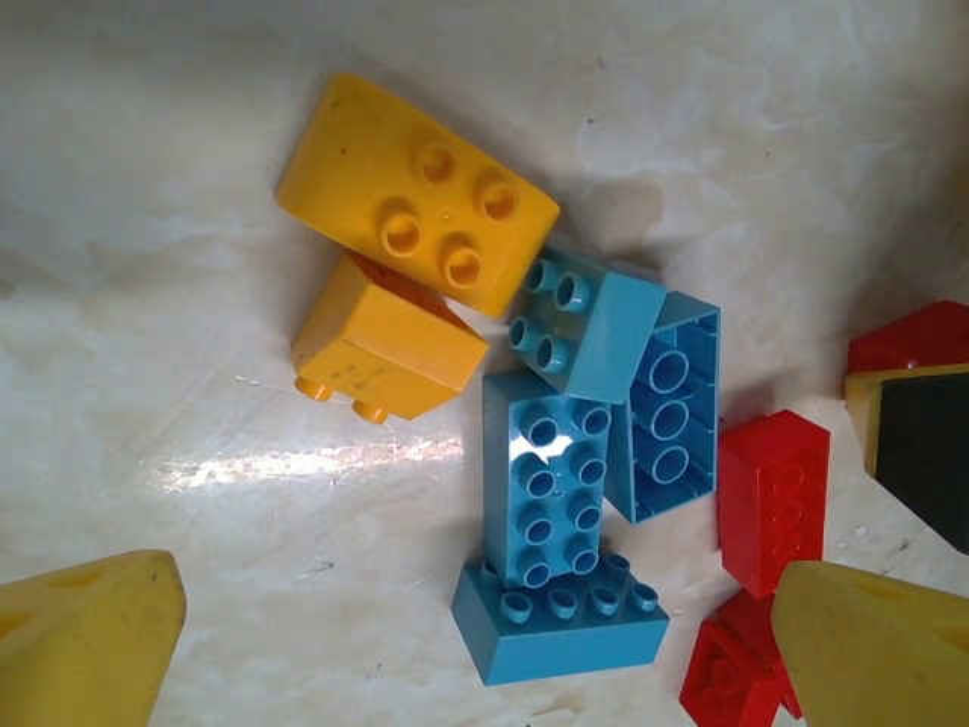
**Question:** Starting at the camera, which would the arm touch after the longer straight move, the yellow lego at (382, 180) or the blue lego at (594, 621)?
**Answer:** The blue lego.

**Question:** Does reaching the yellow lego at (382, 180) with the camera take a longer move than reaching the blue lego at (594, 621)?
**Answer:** No.

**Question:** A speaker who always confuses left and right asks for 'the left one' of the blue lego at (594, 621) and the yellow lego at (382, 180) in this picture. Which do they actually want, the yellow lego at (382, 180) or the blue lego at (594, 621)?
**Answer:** The blue lego.

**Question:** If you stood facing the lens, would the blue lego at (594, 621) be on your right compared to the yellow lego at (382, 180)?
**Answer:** No.

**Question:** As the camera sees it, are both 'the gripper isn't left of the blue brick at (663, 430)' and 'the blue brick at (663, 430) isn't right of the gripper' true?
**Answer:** No.

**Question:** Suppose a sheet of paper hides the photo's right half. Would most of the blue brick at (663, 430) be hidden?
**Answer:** Yes.

